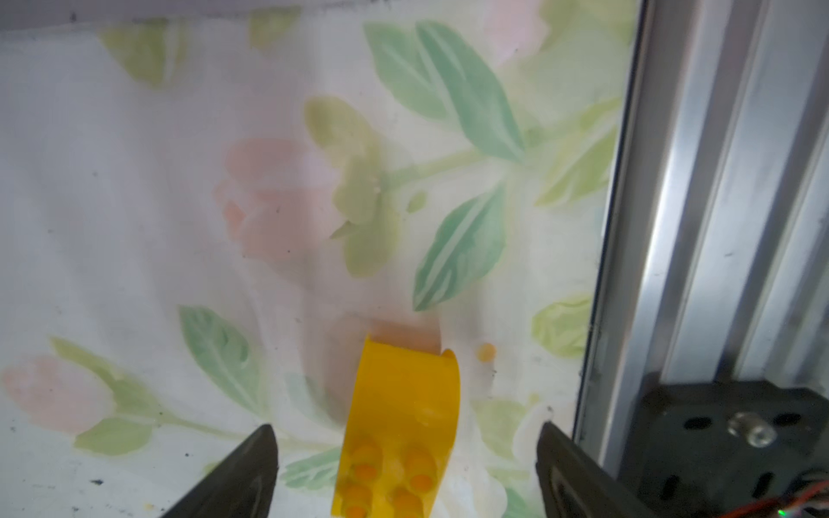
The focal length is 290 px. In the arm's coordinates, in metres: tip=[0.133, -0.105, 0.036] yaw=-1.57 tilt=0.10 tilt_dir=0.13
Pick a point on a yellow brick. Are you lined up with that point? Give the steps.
Yellow brick: at (406, 393)
Spot straight below the gripper: (409, 434)
Gap right in the image: about -0.001 m
Gap up in the image: about 0.011 m
Image right, in the arm's axes = (cos(yaw), sin(yaw)) = (cos(-1.57), sin(-1.57)) = (0.001, -1.000)
Image up, in the arm's axes = (-sin(yaw), cos(yaw)) = (1.000, 0.001)
Move = gap right * image right + gap up * image up = -0.001 * (0.001, -1.000) + 0.011 * (1.000, 0.001) = (0.011, 0.001) m
Target = tip + move = (0.133, -0.105) + (0.011, 0.001) = (0.144, -0.104) m
Length of the move = sqrt(0.011^2 + 0.001^2) = 0.011 m
Lined up (within 0.02 m)? 0.011 < 0.02, so yes
